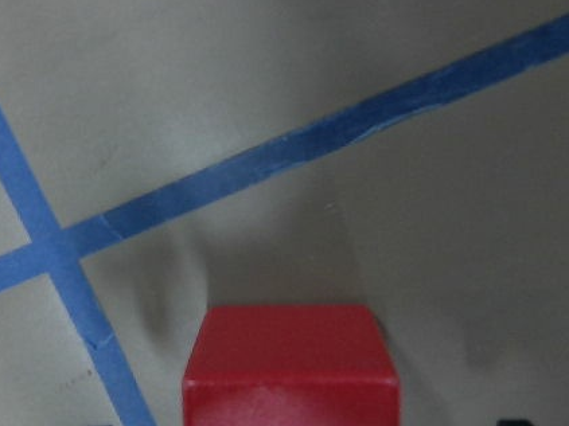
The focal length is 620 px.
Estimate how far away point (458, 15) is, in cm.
16.9
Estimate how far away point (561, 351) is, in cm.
18.6
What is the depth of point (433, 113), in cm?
17.4
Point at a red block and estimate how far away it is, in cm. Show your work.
Position in the image: (292, 385)
Endpoints: (184, 419), (398, 419)
Span in pixels = 398 − 184 = 214 px
Actual span ≈ 4.9 cm
Depth = focal length × actual span / span in pixels = 620 × 4.9 / 214 = 14.2 cm
